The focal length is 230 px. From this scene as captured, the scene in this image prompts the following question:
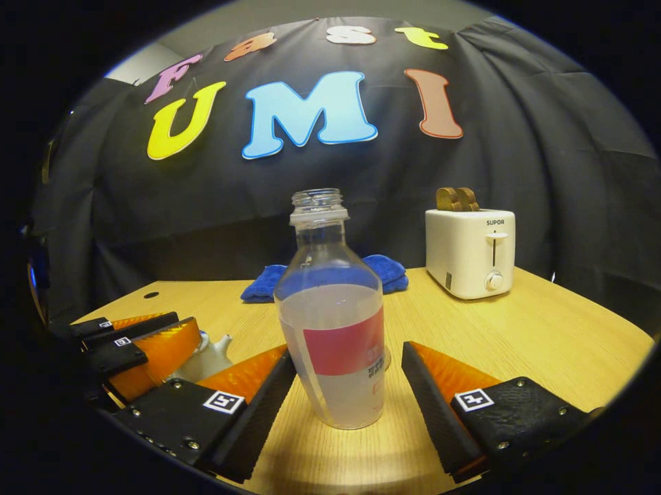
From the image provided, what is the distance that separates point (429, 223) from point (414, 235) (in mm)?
93

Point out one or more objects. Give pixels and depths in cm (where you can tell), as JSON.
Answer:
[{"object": "white toaster", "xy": [471, 251], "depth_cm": 28.5}, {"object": "clear water bottle", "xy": [334, 330]}, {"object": "teapot", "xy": [203, 359]}]

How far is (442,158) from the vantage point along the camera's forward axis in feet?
1.542

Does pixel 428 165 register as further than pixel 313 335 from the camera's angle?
Yes

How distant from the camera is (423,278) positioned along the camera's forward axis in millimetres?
457

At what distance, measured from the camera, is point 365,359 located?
3.95 inches

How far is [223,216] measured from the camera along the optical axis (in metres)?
0.565

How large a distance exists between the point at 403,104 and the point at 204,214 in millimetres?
657

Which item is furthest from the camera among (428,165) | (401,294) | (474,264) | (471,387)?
(428,165)

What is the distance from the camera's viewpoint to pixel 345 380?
3.91 inches

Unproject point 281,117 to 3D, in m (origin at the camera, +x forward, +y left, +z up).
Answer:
(0.487, 0.138, 0.395)

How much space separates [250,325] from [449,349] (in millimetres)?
301

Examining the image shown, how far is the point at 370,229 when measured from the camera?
535 millimetres

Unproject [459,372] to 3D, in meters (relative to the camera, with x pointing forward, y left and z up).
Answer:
(0.084, -0.067, -0.076)

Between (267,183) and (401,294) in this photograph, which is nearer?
(401,294)

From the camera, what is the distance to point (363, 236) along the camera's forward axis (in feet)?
1.772

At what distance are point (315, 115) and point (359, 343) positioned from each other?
59.0 cm

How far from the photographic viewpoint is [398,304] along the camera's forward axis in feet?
1.151
